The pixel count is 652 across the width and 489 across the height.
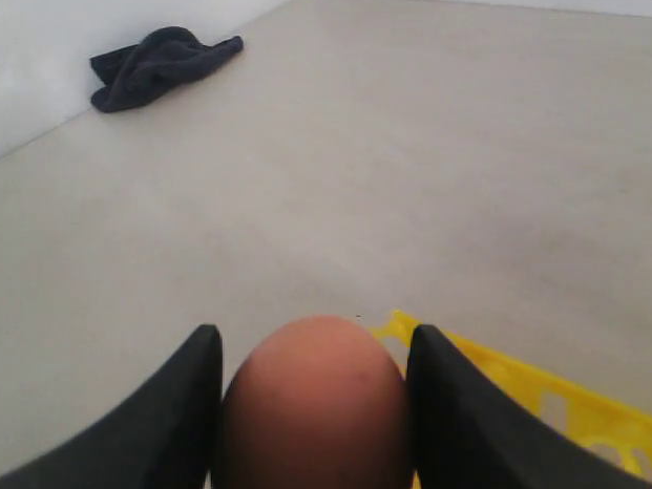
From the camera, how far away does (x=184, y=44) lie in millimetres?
686

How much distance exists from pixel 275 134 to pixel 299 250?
7.12 inches

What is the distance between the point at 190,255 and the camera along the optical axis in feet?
1.251

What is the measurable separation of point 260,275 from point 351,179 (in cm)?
10.7

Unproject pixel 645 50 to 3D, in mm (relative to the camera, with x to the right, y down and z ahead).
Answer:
(248, -151, 403)

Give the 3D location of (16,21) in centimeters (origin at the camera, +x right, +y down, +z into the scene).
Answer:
(-37.5, -27.0, 61.9)

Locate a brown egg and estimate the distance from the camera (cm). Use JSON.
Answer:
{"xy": [317, 416], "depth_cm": 9.5}

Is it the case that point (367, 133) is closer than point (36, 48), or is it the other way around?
point (367, 133)

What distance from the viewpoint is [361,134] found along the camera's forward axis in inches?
17.30

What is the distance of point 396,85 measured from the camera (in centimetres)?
49.0

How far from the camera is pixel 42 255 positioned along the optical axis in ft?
1.467

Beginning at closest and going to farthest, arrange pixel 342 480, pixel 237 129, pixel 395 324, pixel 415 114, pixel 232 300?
pixel 342 480 < pixel 395 324 < pixel 232 300 < pixel 415 114 < pixel 237 129

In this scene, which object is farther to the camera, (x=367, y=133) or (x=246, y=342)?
(x=367, y=133)

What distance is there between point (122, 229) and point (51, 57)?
36.4cm

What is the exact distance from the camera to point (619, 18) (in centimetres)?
45.6

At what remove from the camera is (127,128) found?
24.35 inches

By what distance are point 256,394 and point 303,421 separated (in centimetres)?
1.2

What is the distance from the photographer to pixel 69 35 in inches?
26.05
